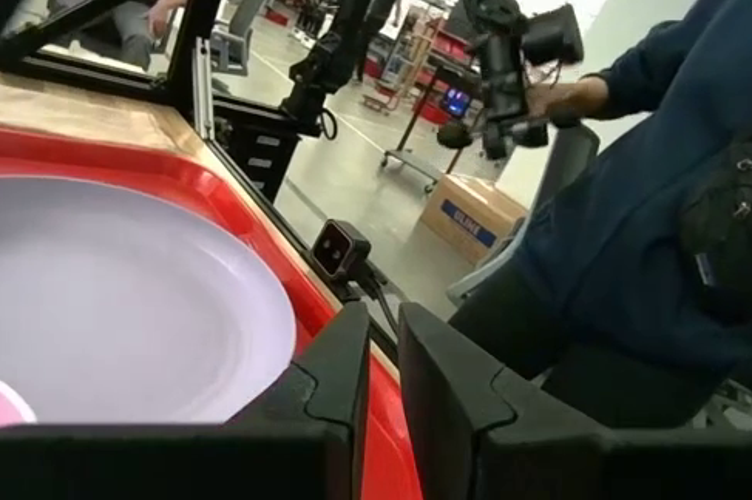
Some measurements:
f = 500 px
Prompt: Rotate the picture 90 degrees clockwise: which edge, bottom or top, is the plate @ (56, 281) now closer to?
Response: Top.

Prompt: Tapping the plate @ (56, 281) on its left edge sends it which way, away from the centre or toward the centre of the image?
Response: Toward the centre.

